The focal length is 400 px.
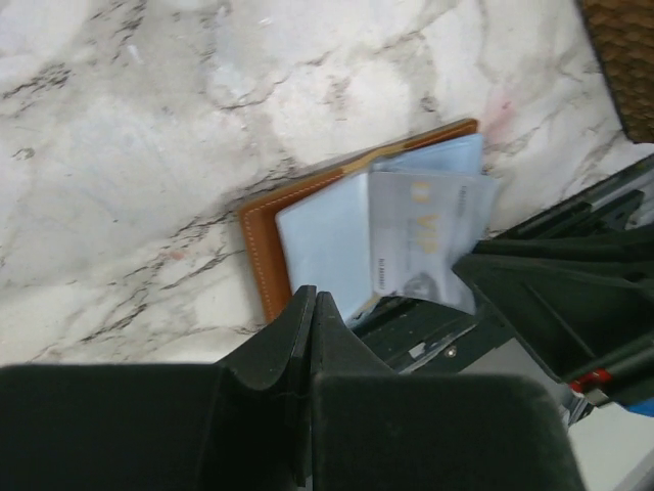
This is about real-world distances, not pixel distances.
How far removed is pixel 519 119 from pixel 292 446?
0.895ft

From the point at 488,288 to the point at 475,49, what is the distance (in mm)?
132

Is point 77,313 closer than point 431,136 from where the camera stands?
Yes

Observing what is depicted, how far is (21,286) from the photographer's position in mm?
154

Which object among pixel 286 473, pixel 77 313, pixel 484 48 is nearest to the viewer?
pixel 286 473

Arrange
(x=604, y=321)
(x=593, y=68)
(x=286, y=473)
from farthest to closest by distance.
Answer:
1. (x=593, y=68)
2. (x=604, y=321)
3. (x=286, y=473)

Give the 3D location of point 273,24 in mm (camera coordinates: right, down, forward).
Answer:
(-23, -90, 158)

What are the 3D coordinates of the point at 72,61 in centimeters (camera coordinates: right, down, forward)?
(-8.5, -6.2, 13.0)

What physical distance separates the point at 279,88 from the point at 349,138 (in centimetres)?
4.7

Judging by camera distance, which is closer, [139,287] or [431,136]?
[139,287]

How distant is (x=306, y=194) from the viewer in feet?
0.635

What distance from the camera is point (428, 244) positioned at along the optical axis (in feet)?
0.759

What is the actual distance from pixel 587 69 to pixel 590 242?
15.2 cm

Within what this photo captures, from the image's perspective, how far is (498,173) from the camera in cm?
28.4

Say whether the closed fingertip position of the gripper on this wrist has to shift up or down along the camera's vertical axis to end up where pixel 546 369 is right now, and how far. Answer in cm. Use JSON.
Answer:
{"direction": "down", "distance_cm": 4.4}

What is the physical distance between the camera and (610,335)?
0.193 m

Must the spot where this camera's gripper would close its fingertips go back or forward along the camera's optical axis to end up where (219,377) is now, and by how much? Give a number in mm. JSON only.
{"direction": "back", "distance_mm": 111}

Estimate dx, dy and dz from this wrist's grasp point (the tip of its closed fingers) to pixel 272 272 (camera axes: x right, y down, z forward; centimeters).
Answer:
(-2.2, -0.8, 5.1)

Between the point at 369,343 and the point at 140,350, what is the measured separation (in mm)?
163

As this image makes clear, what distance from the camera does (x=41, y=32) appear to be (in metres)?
0.123

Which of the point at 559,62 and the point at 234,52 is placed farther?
the point at 559,62

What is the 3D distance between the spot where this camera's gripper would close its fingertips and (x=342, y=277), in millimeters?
79

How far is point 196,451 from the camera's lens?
0.110 ft

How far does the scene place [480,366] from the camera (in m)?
0.422

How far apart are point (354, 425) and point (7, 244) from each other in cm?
16.7

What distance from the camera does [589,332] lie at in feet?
0.648

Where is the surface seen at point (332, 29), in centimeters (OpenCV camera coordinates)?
(0.1, -9.6, 17.2)
